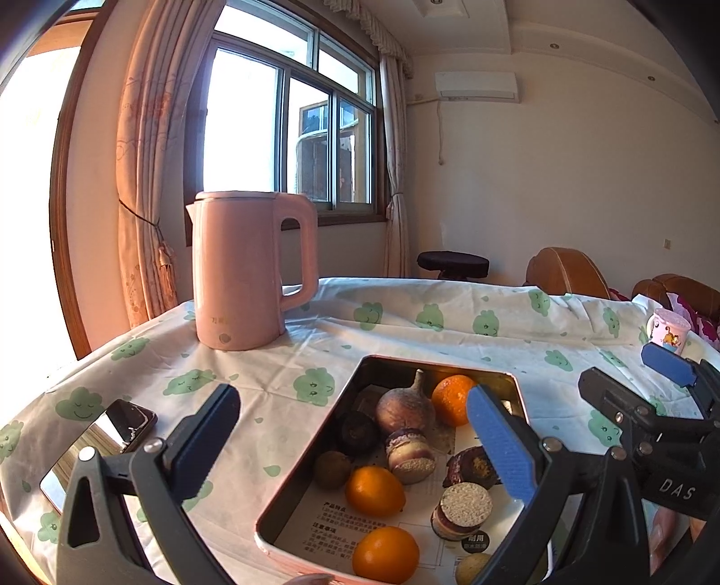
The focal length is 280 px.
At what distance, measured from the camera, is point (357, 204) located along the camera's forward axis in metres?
2.046

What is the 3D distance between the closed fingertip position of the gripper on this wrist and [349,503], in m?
0.088

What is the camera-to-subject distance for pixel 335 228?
5.696 ft

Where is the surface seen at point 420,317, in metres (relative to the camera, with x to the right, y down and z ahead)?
(0.106, 0.015, 0.416)

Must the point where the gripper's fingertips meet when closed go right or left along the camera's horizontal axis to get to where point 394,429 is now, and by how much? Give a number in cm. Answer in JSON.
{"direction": "right", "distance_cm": 3.2}

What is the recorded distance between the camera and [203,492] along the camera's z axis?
14.4 centimetres

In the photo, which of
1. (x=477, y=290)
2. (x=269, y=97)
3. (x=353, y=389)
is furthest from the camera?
(x=269, y=97)

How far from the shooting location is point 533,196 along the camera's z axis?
188.4cm

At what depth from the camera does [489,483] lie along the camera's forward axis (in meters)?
0.142

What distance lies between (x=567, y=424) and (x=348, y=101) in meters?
2.259

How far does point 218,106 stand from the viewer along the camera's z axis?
0.904 metres

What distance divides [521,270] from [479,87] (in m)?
1.751

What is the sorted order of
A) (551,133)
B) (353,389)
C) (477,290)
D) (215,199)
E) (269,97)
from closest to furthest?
1. (353,389)
2. (215,199)
3. (477,290)
4. (269,97)
5. (551,133)

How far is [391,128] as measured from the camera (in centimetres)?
193.3

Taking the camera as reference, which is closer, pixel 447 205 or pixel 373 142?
pixel 373 142

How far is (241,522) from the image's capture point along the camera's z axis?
0.421 ft

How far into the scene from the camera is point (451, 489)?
130mm

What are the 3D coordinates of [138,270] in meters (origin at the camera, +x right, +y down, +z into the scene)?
(-0.671, -0.119, 0.670)

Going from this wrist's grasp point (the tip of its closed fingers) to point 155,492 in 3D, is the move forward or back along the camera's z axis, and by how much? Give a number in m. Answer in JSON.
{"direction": "back", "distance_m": 0.088}

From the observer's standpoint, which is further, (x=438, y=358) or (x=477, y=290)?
(x=477, y=290)

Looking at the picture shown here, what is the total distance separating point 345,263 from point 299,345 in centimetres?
157.3

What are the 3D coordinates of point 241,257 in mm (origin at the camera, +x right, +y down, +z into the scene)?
(-140, -65, 327)

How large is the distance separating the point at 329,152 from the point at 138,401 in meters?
1.862

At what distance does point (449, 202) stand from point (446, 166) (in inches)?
13.82

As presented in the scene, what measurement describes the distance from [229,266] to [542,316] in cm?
48.3

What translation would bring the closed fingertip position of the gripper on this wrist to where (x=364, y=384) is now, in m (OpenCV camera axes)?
(0.013, 0.041, 0.137)
